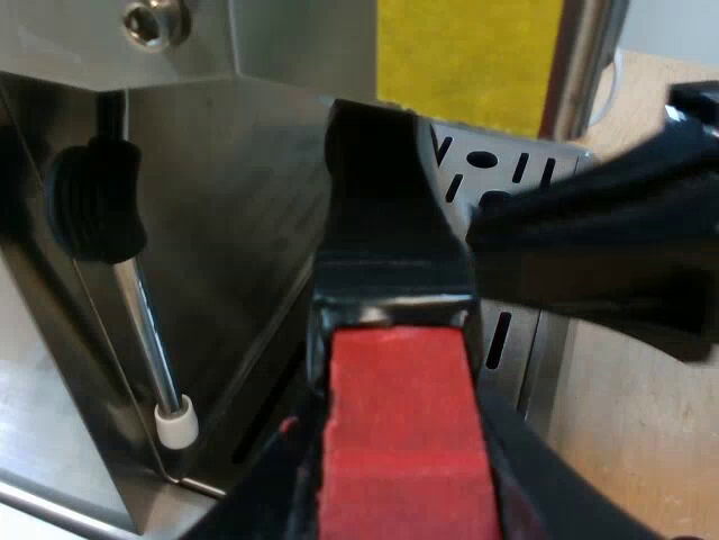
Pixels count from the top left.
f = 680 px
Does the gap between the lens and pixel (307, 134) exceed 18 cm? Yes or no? yes
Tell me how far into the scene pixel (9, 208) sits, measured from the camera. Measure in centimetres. 15.6 cm
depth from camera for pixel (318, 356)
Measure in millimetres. 101 mm
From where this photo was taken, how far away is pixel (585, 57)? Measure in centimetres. 9.1 cm
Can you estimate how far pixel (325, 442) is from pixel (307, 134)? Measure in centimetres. 22.0 cm
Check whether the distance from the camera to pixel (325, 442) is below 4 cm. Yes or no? no
